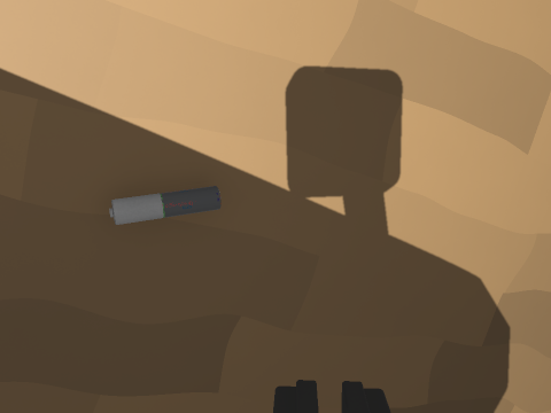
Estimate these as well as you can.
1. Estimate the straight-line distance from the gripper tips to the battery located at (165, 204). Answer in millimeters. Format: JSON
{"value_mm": 101}
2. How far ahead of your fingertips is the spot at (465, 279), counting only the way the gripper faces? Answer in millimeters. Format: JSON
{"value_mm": 148}
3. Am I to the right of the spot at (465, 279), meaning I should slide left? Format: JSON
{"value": false}
